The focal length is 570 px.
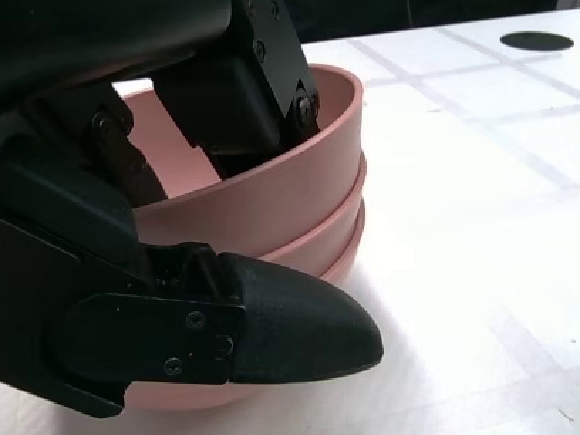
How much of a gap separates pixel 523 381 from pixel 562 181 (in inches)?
6.00

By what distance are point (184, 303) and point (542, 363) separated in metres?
0.158

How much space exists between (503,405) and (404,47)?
409mm

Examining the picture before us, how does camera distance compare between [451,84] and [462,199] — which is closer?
[462,199]

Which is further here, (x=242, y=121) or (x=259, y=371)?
(x=242, y=121)

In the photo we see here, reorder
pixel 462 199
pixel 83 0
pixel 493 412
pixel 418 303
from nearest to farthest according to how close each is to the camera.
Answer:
pixel 83 0, pixel 493 412, pixel 418 303, pixel 462 199

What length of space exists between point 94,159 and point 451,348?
0.145 meters

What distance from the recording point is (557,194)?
0.987ft

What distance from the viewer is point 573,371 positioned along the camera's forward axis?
0.202m

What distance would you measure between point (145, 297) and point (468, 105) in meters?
0.362

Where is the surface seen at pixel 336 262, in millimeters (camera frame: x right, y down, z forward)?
(13, 13, 171)

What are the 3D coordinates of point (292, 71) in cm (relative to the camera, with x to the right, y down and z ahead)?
(0.0, -3.5, 13.5)

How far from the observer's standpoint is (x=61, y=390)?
8.9cm

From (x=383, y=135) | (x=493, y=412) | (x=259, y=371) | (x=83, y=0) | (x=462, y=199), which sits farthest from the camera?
(x=383, y=135)

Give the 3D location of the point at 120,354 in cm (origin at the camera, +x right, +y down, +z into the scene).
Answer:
(-2.7, 2.2, 8.9)

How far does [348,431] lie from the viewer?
18.2cm

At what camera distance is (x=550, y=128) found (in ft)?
1.206

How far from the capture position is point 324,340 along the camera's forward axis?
0.359ft

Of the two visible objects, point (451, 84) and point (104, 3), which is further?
point (451, 84)

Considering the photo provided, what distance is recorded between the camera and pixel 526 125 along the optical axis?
373 millimetres

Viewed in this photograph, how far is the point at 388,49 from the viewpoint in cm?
53.2

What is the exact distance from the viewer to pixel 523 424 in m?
0.184

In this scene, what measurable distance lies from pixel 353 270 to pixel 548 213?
108mm
